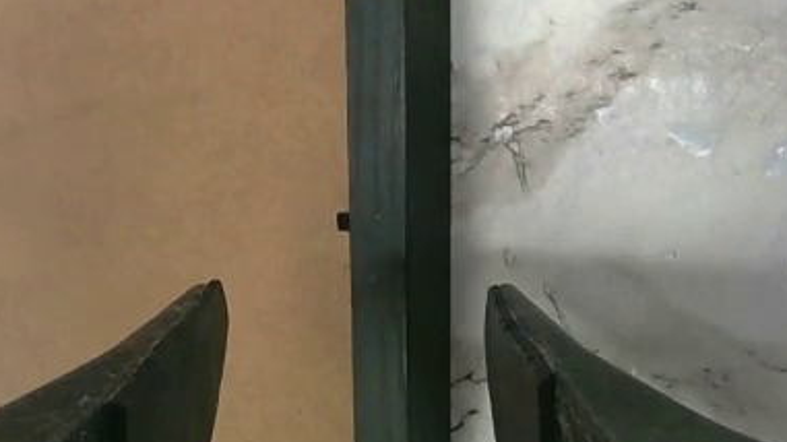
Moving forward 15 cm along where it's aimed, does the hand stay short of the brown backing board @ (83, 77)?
No.

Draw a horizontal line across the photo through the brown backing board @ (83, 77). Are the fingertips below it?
Yes.

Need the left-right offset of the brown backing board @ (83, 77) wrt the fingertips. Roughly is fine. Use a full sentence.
The sideways correction needed to align the end effector with the brown backing board @ (83, 77) is 8 cm left.

